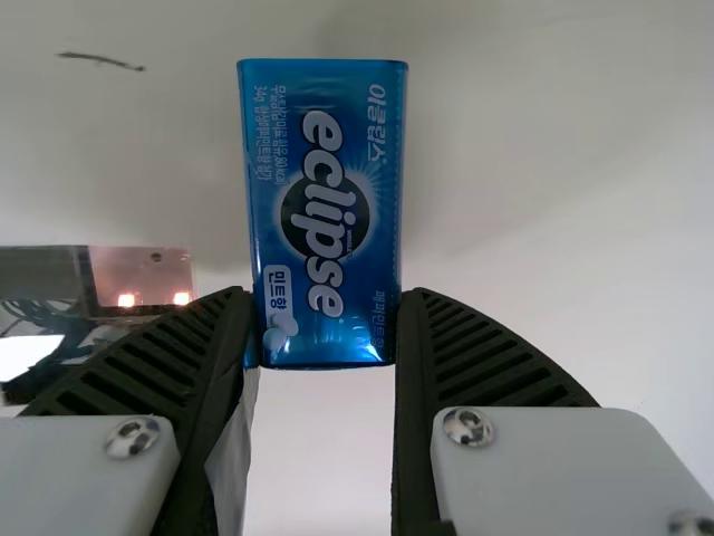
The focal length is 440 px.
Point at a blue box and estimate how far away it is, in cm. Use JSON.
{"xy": [368, 213], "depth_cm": 10.8}
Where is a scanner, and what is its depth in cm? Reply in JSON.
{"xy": [140, 275], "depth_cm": 14.2}
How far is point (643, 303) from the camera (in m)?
0.168
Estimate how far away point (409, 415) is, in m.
0.078
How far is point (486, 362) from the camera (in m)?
0.089
